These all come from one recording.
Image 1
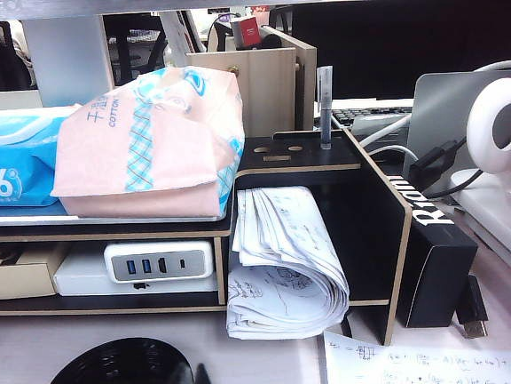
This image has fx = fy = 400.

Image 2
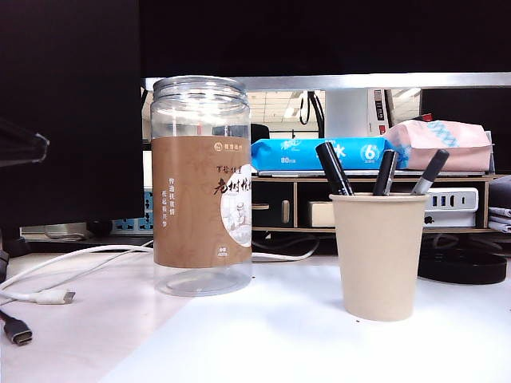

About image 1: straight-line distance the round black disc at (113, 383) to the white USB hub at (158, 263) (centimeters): 9.5
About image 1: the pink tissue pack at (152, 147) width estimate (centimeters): 13.9
